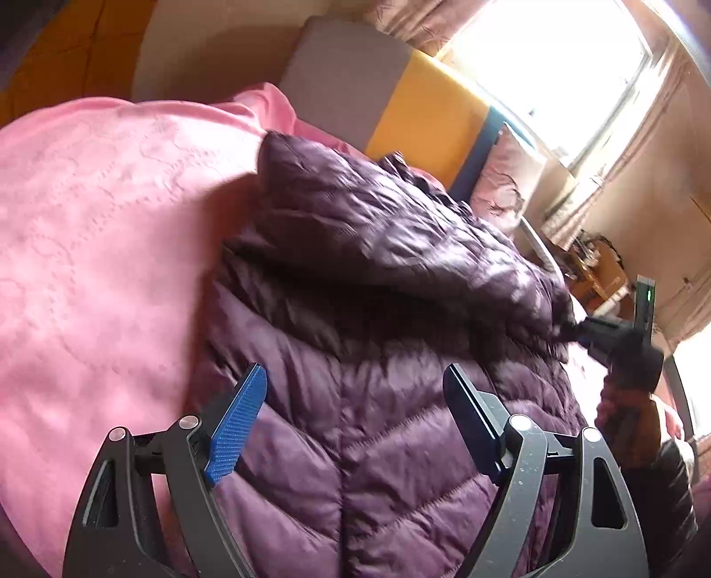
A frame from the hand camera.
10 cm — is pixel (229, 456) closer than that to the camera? yes
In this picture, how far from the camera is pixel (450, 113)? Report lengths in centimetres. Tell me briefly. Close to 82.7 cm.
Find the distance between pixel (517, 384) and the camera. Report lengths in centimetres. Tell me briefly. Around 22.8 cm.
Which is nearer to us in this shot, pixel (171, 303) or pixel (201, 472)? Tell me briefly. Pixel (201, 472), I think.
